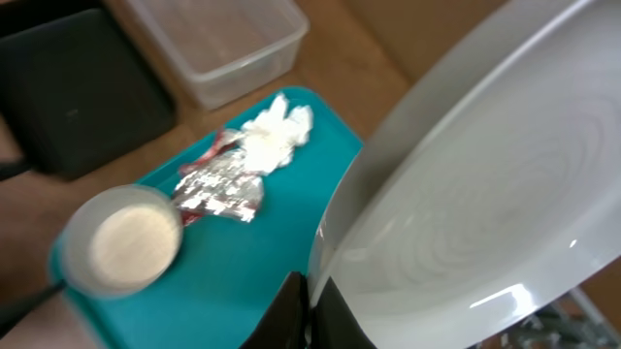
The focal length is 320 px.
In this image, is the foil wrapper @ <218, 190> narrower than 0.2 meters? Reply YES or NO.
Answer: YES
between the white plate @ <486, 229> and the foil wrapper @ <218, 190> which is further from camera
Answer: foil wrapper
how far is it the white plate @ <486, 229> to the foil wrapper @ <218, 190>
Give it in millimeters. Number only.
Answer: 320
